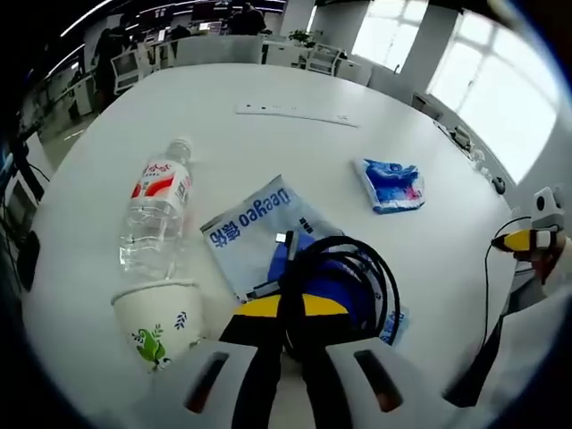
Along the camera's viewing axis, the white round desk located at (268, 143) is 28.2cm out.
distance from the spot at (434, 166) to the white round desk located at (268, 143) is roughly 47.6cm
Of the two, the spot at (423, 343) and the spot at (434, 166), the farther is the spot at (434, 166).
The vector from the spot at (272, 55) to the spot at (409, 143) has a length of 281.7cm.
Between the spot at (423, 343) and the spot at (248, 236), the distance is 24.1cm.
